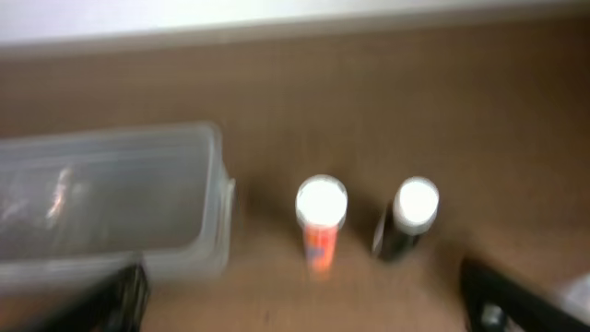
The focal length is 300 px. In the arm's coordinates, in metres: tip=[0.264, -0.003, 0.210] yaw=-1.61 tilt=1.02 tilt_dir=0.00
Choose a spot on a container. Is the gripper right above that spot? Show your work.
Container: pixel (117, 195)
Where the gripper would land: below the image
Gap right in the image ≈ -0.234 m
Gap up in the image ≈ 0.151 m
Image right, in the arm's axes = (cos(yaw), sin(yaw)) = (cos(-1.61), sin(-1.61)) = (-0.039, -0.999)
Image up, in the arm's axes = (-sin(yaw), cos(yaw)) = (0.999, -0.039)
Move = gap right × image right + gap up × image up = -0.234 × (-0.039, -0.999) + 0.151 × (0.999, -0.039) = (0.160, 0.228) m
Goal = tip + move = (0.264, -0.003) + (0.160, 0.228) = (0.424, 0.225) m
Length of the move = √(0.160² + 0.228²) = 0.279 m
Lined up (within 0.02 m)? 0.279 ≥ 0.02, so no
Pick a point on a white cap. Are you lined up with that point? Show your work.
White cap: pixel (417, 197)
Where the gripper would land: below the image
Gap right in the image ≈ 0.087 m
Gap up in the image ≈ 0.082 m
Image right, in the arm's axes = (cos(yaw), sin(yaw)) = (cos(-1.61), sin(-1.61)) = (-0.039, -0.999)
Image up, in the arm's axes = (-sin(yaw), cos(yaw)) = (0.999, -0.039)
Move = gap right × image right + gap up × image up = 0.087 × (-0.039, -0.999) + 0.082 × (0.999, -0.039) = (0.079, -0.090) m
Goal = tip + move = (0.264, -0.003) + (0.079, -0.090) = (0.343, -0.093) m
Length of the move = √(0.079² + (-0.090)²) = 0.120 m
Lined up (within 0.02 m)? 0.120 ≥ 0.02, so no
